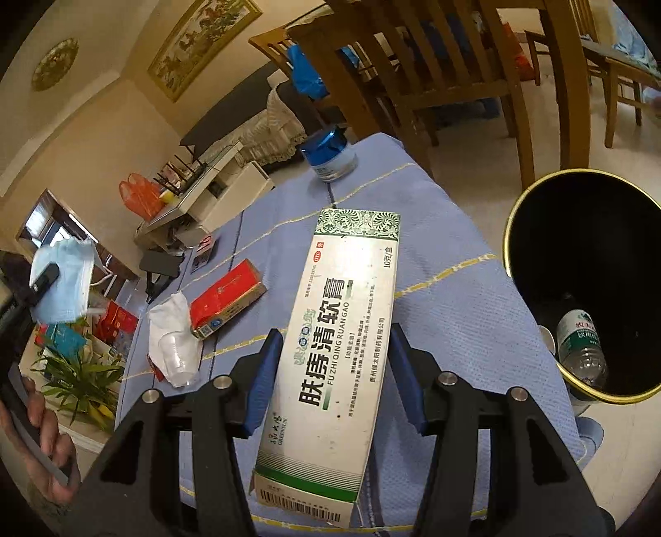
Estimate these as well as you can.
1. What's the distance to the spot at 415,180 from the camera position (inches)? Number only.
9.7
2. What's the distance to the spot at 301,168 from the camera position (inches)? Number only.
64.3
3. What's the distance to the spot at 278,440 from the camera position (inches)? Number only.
3.2
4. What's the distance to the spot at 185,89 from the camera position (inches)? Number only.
86.1
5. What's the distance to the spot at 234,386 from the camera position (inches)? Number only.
2.7
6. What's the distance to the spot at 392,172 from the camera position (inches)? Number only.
10.9
